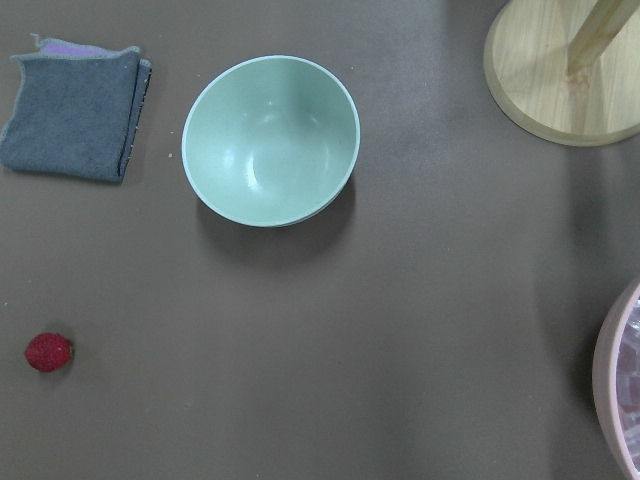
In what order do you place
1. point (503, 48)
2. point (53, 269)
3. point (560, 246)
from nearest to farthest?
point (560, 246) < point (503, 48) < point (53, 269)

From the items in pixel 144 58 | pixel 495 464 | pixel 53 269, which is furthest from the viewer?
pixel 144 58

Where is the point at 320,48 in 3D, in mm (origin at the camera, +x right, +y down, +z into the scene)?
(-1, -170, 413)

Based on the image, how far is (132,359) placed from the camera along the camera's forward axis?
0.38 m

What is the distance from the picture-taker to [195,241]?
15.46 inches

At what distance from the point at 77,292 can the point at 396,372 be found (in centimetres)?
27.6

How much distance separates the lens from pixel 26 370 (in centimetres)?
39.0

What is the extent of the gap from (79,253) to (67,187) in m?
0.06

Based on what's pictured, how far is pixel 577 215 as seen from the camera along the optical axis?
0.35m

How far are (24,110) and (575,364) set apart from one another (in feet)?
1.69

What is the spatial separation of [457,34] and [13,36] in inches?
17.02

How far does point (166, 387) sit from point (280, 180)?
191 millimetres

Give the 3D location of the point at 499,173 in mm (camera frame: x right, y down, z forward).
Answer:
(142, -52, 370)

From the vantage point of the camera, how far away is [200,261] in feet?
1.27

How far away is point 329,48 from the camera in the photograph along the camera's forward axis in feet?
1.35

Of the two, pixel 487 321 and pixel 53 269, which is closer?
pixel 487 321

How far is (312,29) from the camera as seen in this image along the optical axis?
418mm

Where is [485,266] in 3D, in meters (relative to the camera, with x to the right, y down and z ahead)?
(0.127, 0.022, 0.357)

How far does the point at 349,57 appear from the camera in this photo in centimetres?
40.8

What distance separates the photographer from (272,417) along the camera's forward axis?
0.36 m

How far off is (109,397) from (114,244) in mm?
127

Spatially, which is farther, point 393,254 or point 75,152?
point 75,152
